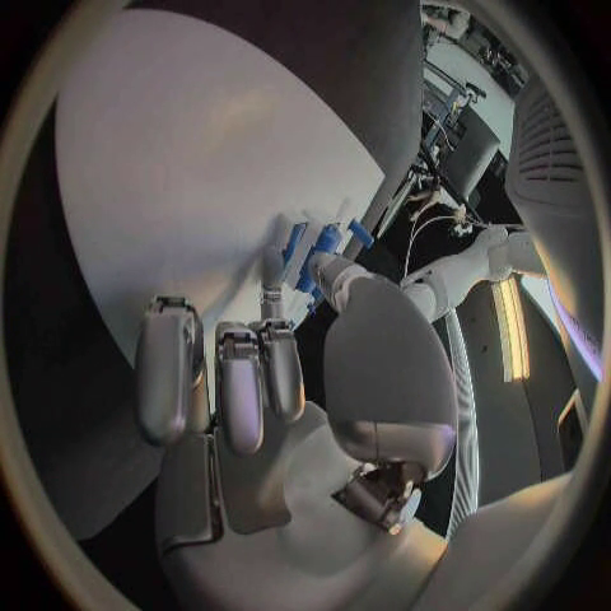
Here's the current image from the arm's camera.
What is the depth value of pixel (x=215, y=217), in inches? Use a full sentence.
The depth of pixel (x=215, y=217) is 2.9 in.
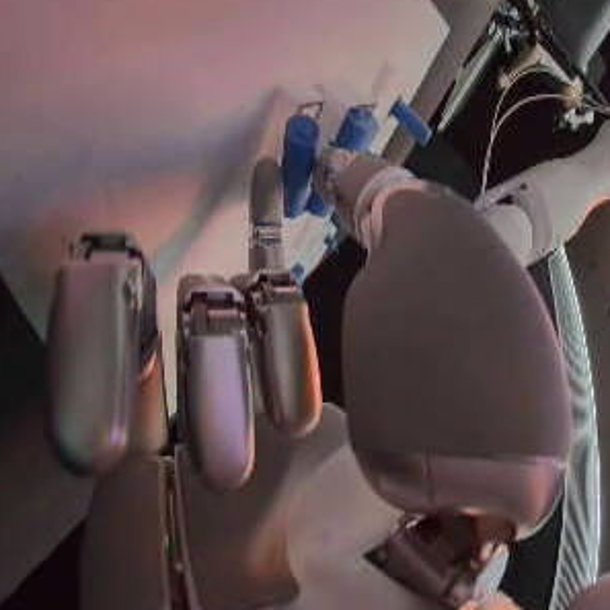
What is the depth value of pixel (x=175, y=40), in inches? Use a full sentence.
The depth of pixel (x=175, y=40) is 2.2 in.
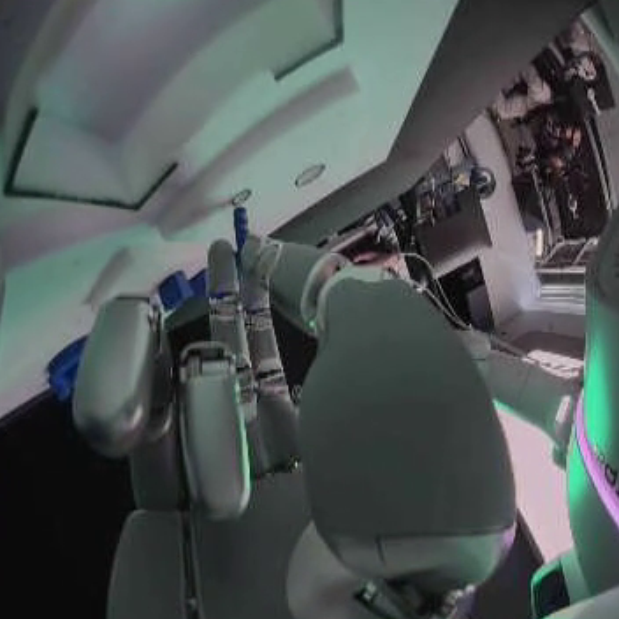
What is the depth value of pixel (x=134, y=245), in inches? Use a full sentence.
The depth of pixel (x=134, y=245) is 3.9 in.
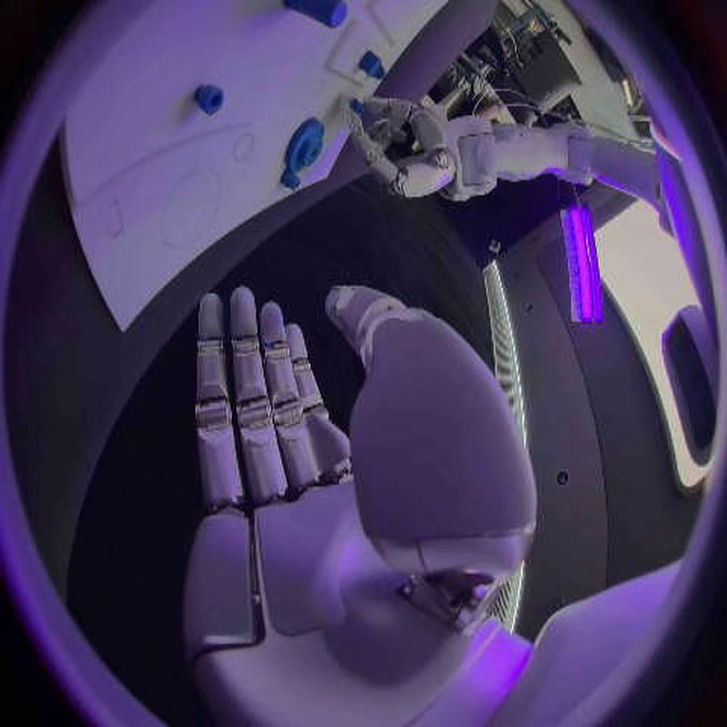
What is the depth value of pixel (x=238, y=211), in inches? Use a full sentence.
The depth of pixel (x=238, y=211) is 7.3 in.
